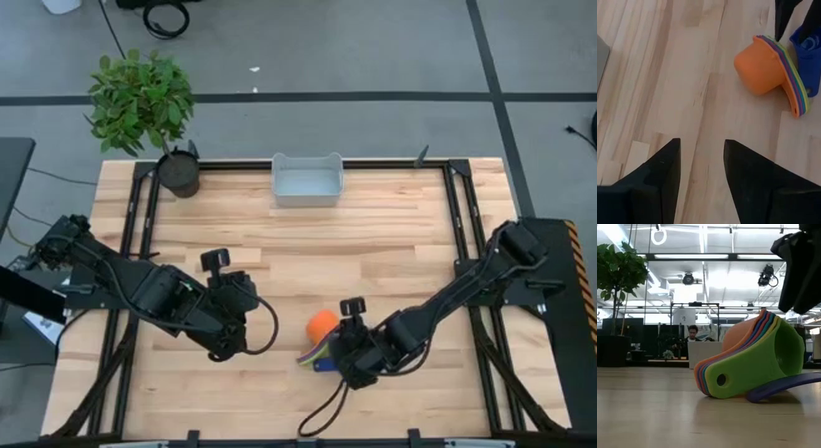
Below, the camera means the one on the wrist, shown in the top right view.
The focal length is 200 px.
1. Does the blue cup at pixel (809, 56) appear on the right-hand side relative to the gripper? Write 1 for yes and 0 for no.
1
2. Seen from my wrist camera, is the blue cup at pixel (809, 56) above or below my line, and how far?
Should be 3.2 centimeters up.
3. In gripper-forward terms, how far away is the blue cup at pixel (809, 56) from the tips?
25.4 centimeters more.
